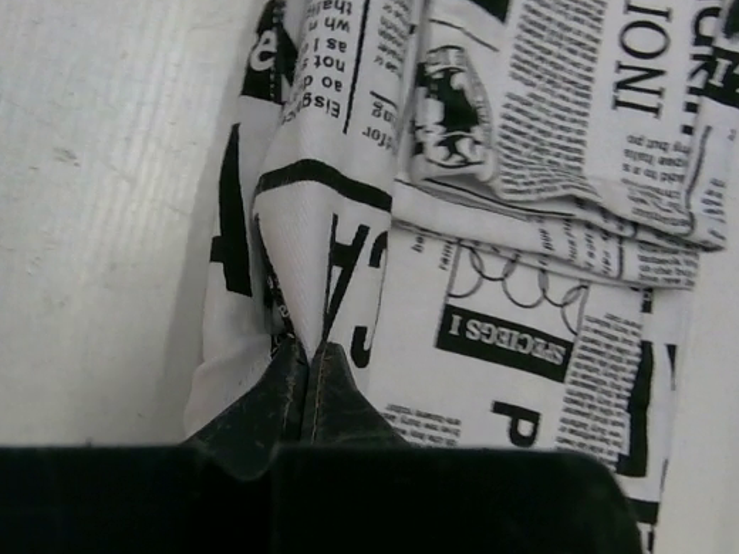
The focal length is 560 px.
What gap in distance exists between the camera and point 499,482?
0.033 m

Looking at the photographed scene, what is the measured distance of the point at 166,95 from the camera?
0.176 meters

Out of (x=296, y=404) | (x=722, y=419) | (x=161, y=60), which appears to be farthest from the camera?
(x=722, y=419)

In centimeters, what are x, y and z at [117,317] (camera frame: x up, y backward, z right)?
(-1.3, -17.1, -8.0)

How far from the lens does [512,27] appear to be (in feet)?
0.663

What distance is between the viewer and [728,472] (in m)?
0.256

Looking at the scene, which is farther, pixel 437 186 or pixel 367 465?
pixel 437 186

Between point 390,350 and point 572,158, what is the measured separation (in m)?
0.097

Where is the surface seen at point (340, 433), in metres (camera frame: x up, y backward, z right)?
(-0.024, -0.084, -0.004)

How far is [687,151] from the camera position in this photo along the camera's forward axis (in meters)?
0.226

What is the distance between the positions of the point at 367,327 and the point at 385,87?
75 mm

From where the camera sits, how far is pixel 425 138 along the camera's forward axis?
0.608ft

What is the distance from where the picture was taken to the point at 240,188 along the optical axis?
17.2 centimetres

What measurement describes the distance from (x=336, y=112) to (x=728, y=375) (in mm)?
213

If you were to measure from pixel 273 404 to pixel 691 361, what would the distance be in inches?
8.55

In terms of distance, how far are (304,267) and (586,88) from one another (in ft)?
0.444

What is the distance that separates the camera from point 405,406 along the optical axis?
19.6cm

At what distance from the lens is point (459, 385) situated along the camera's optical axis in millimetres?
202

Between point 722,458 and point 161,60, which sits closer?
point 161,60

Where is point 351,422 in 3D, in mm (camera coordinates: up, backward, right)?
(-23, -89, -3)

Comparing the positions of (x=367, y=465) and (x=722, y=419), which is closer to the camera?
(x=367, y=465)

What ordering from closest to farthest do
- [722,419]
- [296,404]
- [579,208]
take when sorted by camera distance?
[296,404], [579,208], [722,419]

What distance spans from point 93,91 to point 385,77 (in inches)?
3.58
